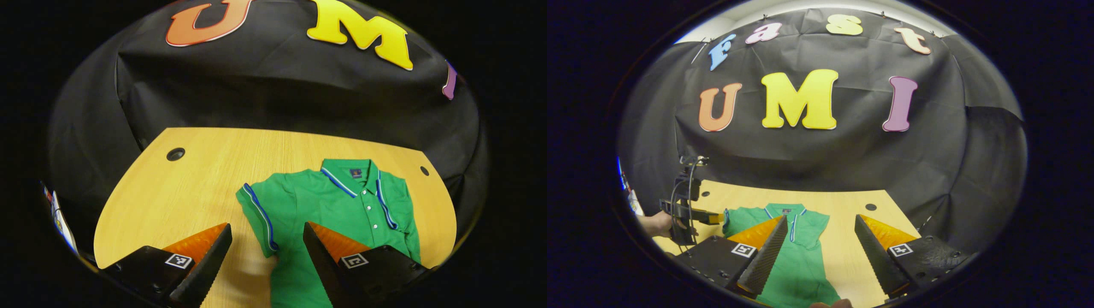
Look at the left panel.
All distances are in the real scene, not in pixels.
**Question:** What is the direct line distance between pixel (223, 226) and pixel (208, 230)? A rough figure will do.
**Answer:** Around 2 centimeters.

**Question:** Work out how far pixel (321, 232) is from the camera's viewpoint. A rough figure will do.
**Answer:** It's roughly 10 centimeters from the lens.

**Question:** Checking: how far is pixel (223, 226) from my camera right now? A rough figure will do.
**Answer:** The camera is 11 centimeters from pixel (223, 226).

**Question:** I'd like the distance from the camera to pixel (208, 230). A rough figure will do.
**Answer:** It's about 10 centimeters away.

